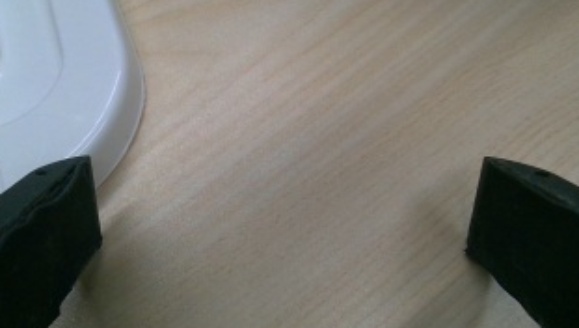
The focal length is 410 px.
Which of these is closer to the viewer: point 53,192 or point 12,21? Point 53,192, I think.
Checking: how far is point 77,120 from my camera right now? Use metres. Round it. 0.09 metres or so.
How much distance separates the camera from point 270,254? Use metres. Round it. The depth is 0.10 metres.
